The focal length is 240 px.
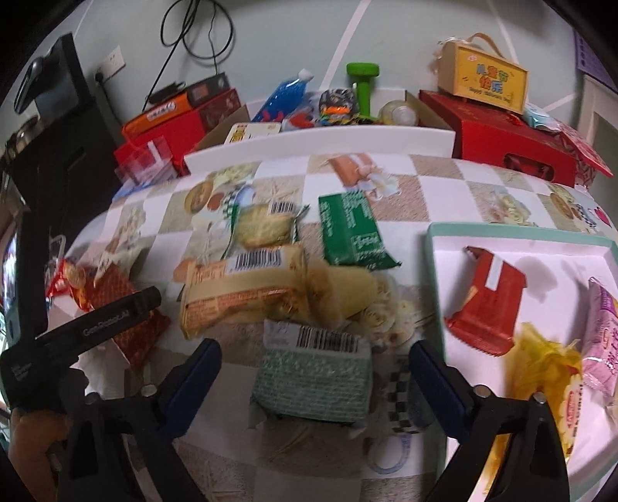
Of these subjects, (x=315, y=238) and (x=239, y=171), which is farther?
(x=239, y=171)

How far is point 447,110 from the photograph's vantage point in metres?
0.300

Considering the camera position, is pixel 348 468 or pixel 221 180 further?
pixel 221 180

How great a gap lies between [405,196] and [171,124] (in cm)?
47.7

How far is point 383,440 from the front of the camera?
108 mm

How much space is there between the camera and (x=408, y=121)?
299 millimetres

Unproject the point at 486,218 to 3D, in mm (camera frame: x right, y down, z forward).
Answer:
(177, -55, 192)

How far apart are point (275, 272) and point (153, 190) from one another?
0.290 metres

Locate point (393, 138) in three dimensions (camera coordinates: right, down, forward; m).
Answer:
(0.105, -0.175, 0.263)

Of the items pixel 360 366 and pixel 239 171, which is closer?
pixel 360 366

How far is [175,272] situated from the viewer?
0.211 meters

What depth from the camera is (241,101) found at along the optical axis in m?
0.492

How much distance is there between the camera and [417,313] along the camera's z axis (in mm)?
154

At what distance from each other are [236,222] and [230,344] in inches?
4.23

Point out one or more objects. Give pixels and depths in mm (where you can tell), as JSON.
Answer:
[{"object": "pale green packet", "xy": [313, 379], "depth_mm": 113}, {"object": "pink packet", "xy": [605, 340]}, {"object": "red wrapper", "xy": [489, 301], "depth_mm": 119}, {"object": "dark green packet", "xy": [353, 232], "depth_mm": 173}, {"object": "white tray", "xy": [514, 247], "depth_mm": 156}, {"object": "beige packet", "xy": [240, 294], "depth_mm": 142}]

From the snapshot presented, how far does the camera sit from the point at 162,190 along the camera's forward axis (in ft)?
0.929

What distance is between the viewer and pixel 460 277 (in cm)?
16.0

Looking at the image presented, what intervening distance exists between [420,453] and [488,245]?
16.8 cm
